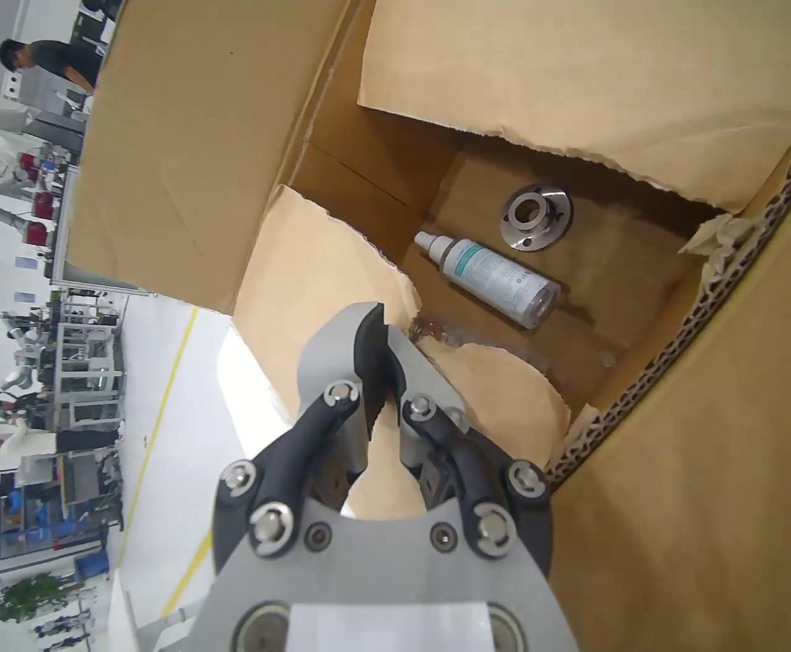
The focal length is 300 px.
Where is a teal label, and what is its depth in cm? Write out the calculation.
Pixel: (473, 250)
Endpoints: (454, 274), (477, 244)
Apparent span = √((477 − 454)² + (274 − 244)²) = 38 px
Real span ≈ 3.1 cm
Distance = focal length × real span / apparent span = 300 × 3.1 / 38 = 24.5 cm
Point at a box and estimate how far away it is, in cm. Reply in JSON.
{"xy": [193, 216], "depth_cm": 21.2}
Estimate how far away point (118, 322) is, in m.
4.19
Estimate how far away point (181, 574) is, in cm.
230.5
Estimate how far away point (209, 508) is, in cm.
199.4
